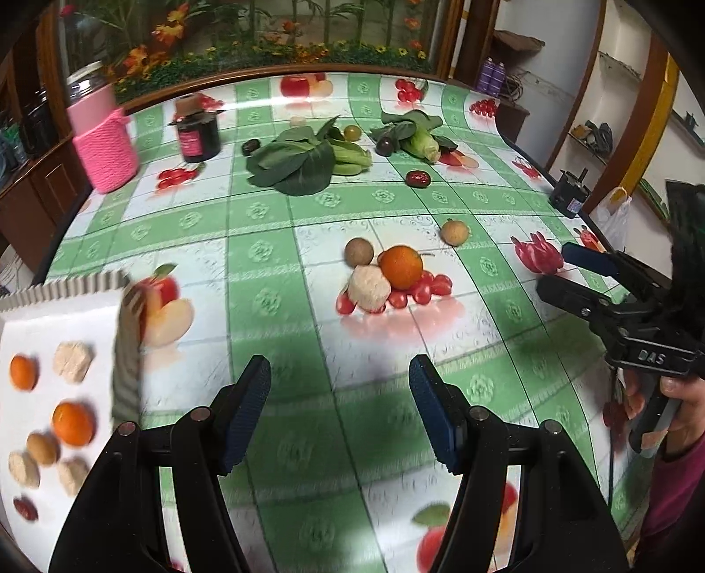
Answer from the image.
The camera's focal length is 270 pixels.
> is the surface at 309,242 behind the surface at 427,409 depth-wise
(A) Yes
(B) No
A
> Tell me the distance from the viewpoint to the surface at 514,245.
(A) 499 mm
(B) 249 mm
B
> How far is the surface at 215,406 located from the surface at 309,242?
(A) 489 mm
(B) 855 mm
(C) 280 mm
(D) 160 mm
D
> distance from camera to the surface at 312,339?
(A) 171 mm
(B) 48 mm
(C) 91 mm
A
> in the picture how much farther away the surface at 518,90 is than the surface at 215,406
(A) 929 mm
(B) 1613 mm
A
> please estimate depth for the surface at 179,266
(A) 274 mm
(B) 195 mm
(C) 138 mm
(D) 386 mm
B
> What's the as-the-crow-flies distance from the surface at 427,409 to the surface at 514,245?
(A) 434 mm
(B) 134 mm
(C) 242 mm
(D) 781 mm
C
